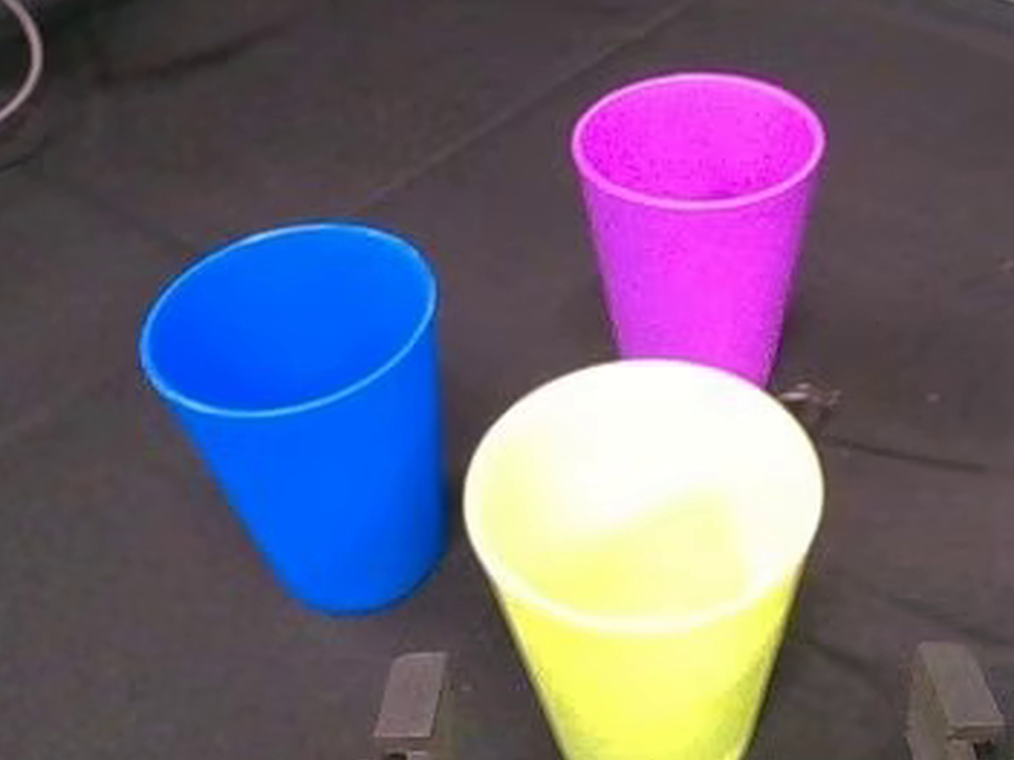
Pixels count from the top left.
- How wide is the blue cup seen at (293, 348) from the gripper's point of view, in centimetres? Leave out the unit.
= 5
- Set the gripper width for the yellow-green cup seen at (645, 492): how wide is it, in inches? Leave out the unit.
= 2
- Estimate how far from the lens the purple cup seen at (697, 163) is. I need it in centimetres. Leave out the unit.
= 33
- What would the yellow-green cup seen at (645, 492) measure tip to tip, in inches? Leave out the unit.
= 3
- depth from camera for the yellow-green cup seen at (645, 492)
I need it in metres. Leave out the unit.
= 0.24
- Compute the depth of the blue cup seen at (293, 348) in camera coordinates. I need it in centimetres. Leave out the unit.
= 29
